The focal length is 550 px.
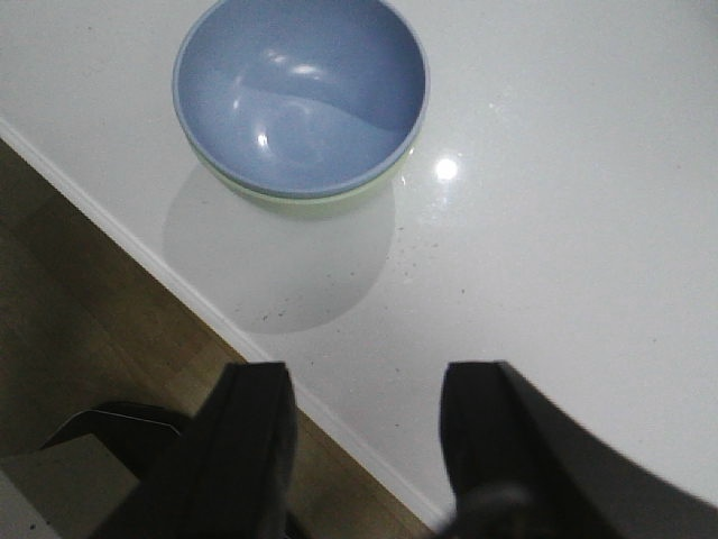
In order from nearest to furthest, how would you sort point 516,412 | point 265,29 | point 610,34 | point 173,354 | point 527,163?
point 516,412 < point 265,29 < point 527,163 < point 610,34 < point 173,354

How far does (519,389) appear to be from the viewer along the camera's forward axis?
9.6cm

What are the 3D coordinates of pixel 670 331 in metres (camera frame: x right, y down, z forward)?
(0.179, 0.043, 0.318)

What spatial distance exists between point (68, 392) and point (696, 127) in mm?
1040

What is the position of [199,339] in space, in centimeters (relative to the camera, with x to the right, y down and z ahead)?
(-29.7, 15.8, 105.3)

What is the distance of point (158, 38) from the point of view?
39.5cm

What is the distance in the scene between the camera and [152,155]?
0.357 metres

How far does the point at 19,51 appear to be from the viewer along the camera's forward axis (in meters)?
0.387

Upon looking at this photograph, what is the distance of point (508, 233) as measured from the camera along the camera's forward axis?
13.40 inches

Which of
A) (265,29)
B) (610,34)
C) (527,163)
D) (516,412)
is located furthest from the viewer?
(610,34)

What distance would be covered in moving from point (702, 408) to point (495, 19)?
0.291m

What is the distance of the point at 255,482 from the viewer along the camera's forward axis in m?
0.078

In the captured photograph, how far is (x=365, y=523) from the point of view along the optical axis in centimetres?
92.5

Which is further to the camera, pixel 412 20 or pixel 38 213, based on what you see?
pixel 38 213

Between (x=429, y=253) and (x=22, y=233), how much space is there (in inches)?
42.53

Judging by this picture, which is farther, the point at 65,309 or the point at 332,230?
the point at 65,309

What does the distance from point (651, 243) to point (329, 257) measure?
19.6 cm

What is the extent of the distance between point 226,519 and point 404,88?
0.930ft

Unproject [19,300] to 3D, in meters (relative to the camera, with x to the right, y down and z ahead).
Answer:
(-0.651, 0.085, 1.081)

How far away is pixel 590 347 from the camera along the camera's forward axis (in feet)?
1.028

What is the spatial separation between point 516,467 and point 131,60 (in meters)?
0.390

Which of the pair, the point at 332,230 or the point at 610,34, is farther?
the point at 610,34

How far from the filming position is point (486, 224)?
0.343 m
